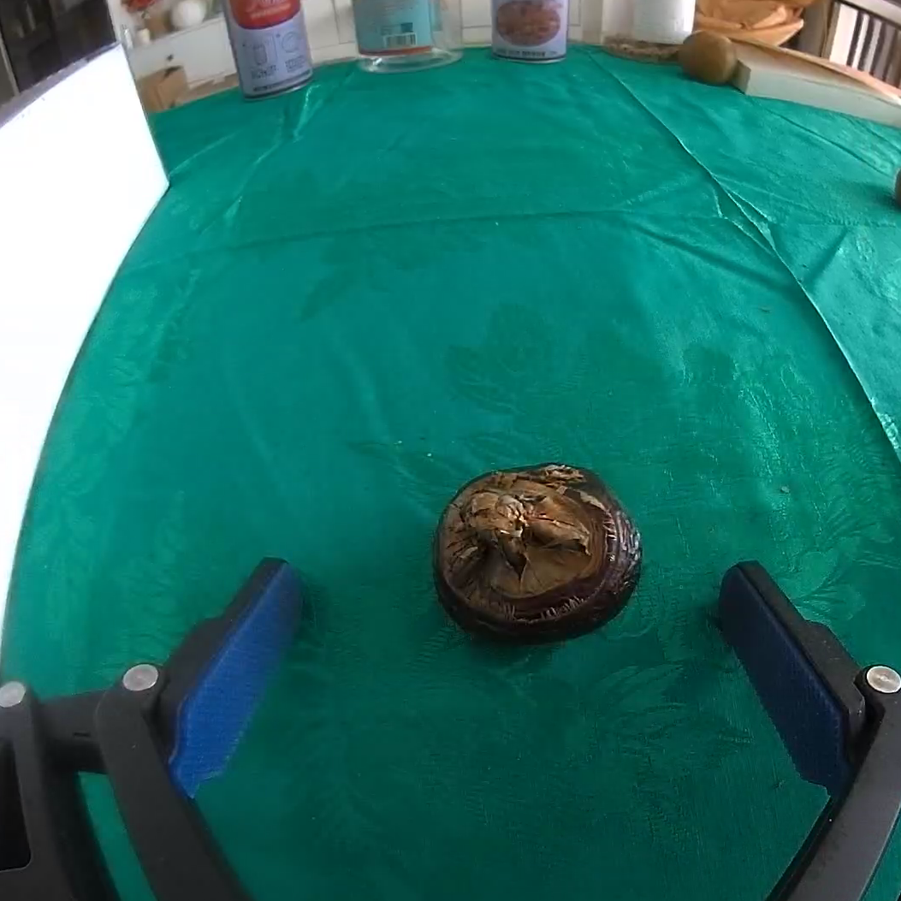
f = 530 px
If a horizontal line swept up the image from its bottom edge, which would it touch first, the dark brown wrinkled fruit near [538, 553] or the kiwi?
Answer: the dark brown wrinkled fruit
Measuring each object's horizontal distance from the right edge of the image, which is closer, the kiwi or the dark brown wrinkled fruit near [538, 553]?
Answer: the kiwi
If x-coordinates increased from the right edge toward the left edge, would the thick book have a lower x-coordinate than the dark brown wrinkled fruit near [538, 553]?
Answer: yes
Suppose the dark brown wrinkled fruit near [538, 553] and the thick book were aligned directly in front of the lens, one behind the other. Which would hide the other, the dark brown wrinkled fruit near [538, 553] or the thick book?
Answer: the dark brown wrinkled fruit
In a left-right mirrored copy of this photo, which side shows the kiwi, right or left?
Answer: left
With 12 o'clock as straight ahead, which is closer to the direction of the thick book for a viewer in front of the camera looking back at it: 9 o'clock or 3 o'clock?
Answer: 9 o'clock
